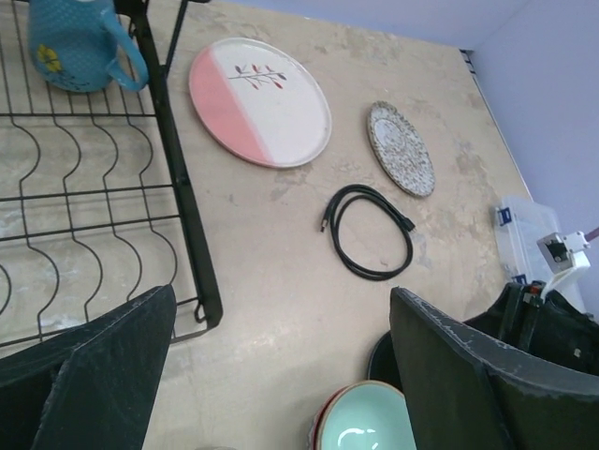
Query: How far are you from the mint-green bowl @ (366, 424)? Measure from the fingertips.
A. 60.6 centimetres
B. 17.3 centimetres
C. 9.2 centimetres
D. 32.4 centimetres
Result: D. 32.4 centimetres
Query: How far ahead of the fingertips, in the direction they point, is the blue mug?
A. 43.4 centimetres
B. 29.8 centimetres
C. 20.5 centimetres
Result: B. 29.8 centimetres
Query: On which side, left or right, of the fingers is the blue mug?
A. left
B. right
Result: A. left
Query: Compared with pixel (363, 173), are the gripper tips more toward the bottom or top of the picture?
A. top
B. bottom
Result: B. bottom
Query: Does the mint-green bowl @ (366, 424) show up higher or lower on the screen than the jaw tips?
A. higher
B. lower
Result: B. lower
